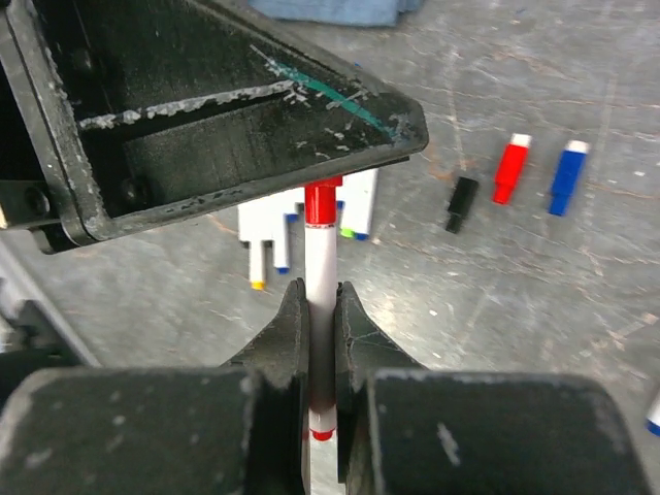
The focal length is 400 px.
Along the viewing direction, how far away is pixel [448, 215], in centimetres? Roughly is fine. Roughly 26 cm.
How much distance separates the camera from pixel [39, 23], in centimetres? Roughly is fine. About 8 cm.
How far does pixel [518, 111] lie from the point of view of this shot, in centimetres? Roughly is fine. Roughly 24 cm from the viewpoint.
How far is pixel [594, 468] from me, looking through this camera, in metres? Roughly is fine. The depth is 0.03 m.
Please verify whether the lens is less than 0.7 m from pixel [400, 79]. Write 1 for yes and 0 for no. 1
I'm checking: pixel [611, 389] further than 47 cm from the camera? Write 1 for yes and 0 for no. 0
